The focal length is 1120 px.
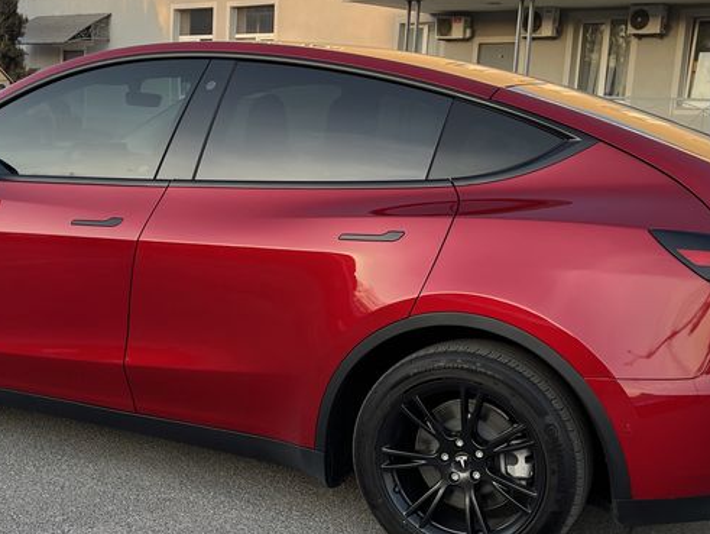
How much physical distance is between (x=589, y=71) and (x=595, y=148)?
60.7 ft

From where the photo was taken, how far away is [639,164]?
3.46 meters

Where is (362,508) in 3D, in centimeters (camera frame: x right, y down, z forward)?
(3, 88, 405)

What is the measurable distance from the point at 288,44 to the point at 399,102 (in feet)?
1.73

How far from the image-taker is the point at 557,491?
3.38 metres

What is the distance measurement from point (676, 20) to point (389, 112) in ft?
57.2

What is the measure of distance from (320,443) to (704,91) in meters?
17.6

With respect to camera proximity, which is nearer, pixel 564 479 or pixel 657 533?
pixel 564 479

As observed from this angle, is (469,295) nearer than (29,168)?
Yes

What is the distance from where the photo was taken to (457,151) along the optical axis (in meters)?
3.66

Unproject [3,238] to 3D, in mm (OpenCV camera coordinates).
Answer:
(-1334, -112, 4164)

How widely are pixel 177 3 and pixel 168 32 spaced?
727 mm

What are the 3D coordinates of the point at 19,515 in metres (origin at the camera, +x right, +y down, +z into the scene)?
(-1.16, 0.86, 3.75)

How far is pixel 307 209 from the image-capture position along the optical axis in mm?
3716

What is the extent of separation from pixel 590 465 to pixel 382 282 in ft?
2.74

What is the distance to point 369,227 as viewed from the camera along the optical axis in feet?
11.8

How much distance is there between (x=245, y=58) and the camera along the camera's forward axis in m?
4.05

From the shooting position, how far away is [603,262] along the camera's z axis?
3.33 m

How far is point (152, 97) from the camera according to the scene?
415 cm

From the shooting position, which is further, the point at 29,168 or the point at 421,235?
the point at 29,168

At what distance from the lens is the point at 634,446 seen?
3315 mm
